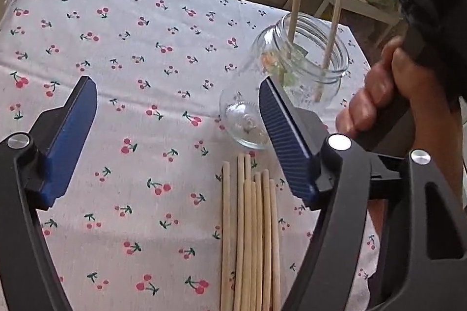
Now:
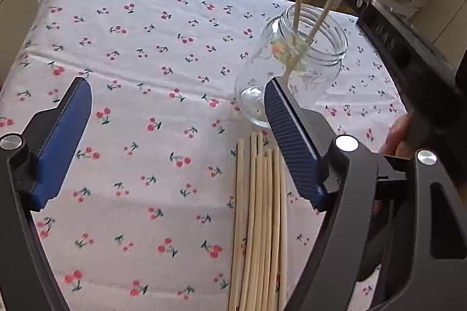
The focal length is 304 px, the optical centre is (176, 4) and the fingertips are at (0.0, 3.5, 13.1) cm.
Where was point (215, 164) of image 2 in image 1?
[199, 191]
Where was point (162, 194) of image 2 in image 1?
[139, 226]
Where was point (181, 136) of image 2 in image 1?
[159, 159]
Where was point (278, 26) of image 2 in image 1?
[272, 36]
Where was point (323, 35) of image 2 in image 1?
[319, 47]
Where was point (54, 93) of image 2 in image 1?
[16, 108]
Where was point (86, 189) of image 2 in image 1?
[52, 220]
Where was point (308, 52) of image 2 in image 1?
[304, 66]
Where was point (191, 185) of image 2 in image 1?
[172, 215]
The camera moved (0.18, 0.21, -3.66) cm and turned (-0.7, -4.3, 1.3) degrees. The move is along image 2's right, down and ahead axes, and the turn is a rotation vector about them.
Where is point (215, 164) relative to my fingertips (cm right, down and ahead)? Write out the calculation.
In image 1: (199, 191)
Lens distortion: too large to triangulate
Depth ≈ 24.9 cm
Right of the camera ≈ 3.6 cm
Down from the camera ≈ 14.7 cm
From the fingertips = (right, down, depth) − fingertips = (3.6, 14.7, 24.9) − (0.0, 3.5, 13.1) = (3.6, 11.2, 11.8) cm
Between the fingers? no
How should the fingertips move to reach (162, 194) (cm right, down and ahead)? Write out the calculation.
In image 1: (139, 226)
Lens distortion: too large to triangulate
Depth ≈ 21.6 cm
Right of the camera ≈ -1.2 cm
Down from the camera ≈ 15.9 cm
From the fingertips = (right, down, depth) − fingertips = (-1.2, 15.9, 21.6) − (0.0, 3.5, 13.1) = (-1.2, 12.4, 8.5) cm
Between the fingers? no
